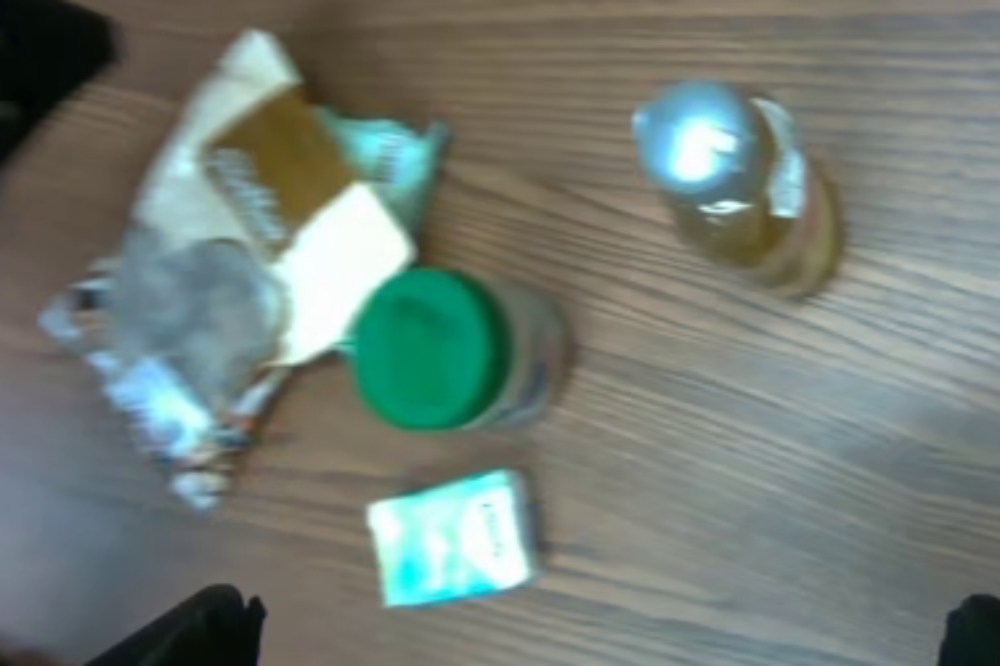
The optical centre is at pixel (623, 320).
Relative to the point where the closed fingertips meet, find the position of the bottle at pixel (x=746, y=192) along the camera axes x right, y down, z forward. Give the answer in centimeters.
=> 3.5, -7.0, 14.5
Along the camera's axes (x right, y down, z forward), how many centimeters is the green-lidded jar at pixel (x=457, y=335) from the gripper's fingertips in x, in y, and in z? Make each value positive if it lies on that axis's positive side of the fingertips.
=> -6.5, -2.8, 24.6
